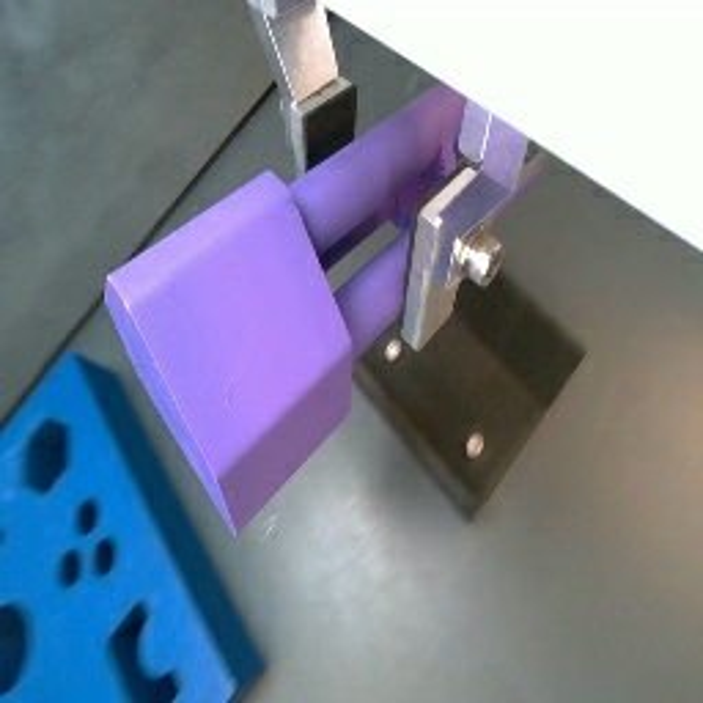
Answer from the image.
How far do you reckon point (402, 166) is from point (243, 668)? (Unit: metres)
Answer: 0.245
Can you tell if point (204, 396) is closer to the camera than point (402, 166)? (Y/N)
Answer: Y.
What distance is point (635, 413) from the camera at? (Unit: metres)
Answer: 0.278
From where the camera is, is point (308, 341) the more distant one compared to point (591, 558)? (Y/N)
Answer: N.
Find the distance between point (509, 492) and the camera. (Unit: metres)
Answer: 0.284
